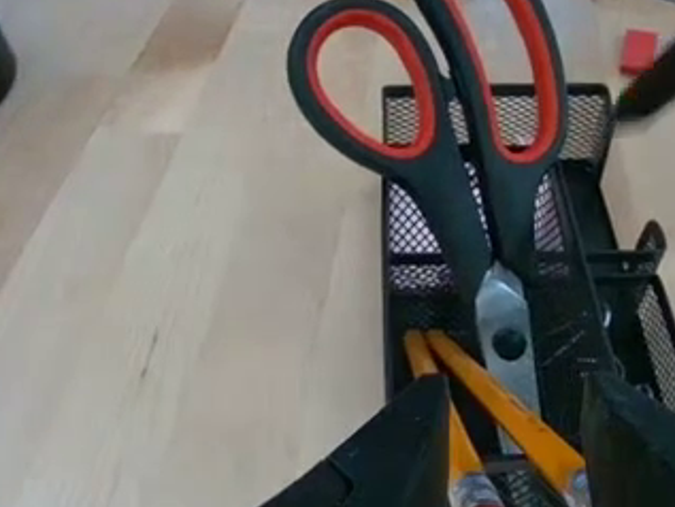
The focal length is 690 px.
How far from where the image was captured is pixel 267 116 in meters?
0.395

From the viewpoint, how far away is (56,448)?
10.25 inches

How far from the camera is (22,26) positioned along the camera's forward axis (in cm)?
46.9

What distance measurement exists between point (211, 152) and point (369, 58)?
122 millimetres

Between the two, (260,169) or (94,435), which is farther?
(260,169)

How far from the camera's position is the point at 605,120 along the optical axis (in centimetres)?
31.0

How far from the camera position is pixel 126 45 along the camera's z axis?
17.72 inches

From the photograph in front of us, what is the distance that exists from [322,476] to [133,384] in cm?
22.1

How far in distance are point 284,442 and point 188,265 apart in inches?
4.00

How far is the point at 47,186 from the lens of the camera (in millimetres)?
361

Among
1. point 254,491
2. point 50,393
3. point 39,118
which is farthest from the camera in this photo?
point 39,118

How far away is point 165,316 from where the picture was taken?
11.82 inches

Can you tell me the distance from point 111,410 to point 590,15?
0.385 m

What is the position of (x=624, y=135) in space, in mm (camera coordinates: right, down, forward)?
(160, -66, 369)

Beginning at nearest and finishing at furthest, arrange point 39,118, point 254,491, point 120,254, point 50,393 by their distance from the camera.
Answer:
point 254,491, point 50,393, point 120,254, point 39,118

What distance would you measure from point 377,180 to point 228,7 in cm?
20.1

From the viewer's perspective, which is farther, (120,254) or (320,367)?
(120,254)

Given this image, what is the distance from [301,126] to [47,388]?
186 mm

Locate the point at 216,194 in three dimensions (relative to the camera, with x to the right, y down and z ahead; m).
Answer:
(-0.058, -0.028, 0.351)

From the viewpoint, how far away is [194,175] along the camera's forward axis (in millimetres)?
362

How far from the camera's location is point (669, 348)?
24.1cm

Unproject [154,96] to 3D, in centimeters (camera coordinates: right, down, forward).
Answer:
(-10.1, -8.8, 41.1)
